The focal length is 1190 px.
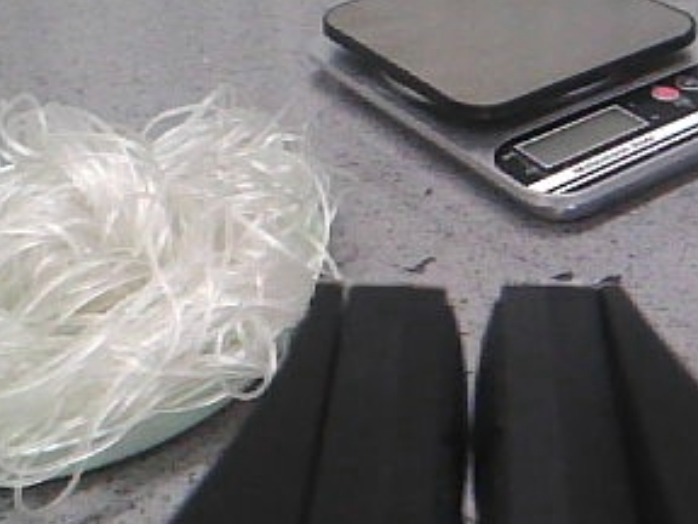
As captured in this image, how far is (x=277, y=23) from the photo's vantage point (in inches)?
26.52

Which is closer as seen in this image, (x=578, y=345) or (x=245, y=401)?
(x=578, y=345)

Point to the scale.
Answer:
(510, 25)

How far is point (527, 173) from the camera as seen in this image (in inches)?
17.89

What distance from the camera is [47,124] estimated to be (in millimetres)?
413

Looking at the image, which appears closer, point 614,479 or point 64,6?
point 614,479

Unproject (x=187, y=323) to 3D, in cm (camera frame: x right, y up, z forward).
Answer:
(-4.7, -1.7, 36.3)

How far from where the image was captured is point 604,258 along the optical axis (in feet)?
1.438

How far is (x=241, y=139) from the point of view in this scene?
1.407 feet

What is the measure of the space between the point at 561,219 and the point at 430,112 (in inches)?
3.34

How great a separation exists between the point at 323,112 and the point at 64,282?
0.732ft

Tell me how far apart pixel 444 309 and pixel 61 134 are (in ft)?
1.036

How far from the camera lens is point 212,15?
0.692 m

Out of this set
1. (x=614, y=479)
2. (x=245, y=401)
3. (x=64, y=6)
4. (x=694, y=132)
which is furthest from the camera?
(x=64, y=6)

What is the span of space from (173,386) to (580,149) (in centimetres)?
19.2

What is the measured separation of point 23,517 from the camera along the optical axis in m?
0.371

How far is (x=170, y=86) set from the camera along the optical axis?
0.616 m

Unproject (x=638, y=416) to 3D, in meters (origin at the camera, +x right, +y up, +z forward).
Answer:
(0.022, -0.011, 0.090)
